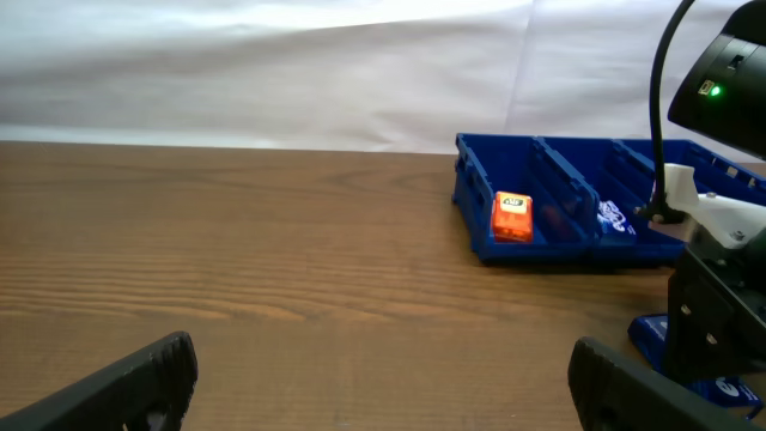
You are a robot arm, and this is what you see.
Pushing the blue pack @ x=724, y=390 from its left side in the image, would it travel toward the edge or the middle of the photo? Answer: The edge
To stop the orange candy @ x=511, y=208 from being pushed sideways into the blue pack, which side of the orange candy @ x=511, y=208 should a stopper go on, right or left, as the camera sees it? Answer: Right
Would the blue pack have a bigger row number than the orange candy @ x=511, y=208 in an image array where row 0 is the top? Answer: Yes
